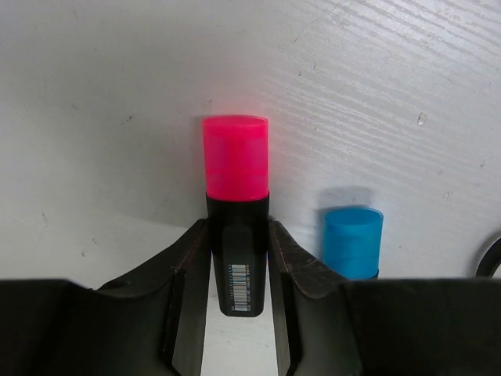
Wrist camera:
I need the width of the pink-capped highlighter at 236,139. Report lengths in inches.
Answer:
Somewhere near 1.0 in.
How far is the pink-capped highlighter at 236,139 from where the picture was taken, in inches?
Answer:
Around 4.5 in.
